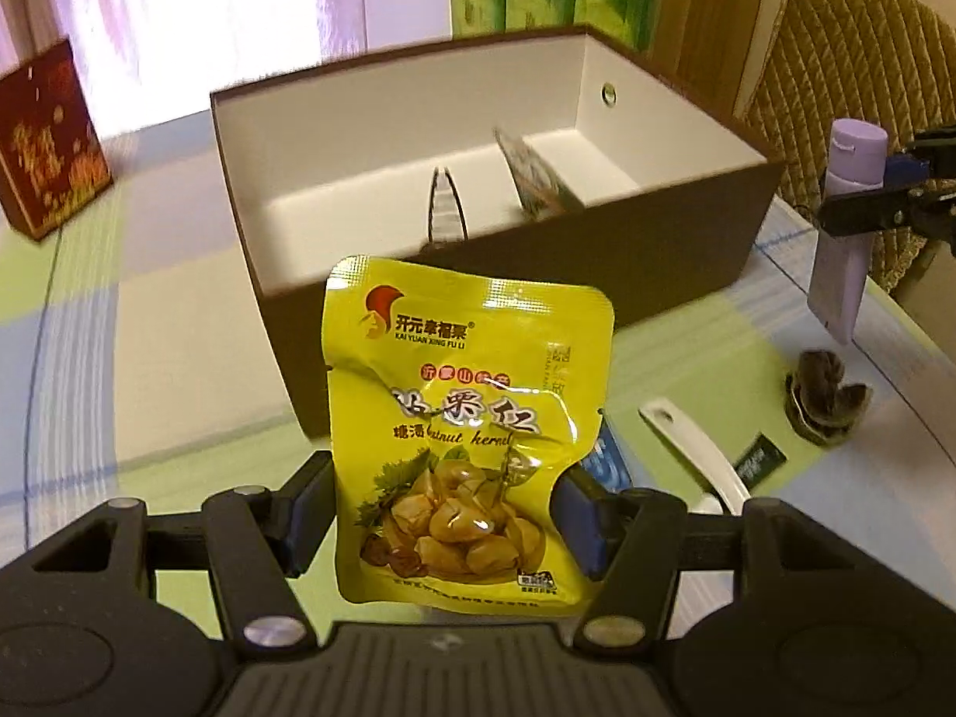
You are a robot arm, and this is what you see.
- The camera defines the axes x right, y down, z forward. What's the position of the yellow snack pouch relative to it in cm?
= (0.6, 1.7, 15.2)
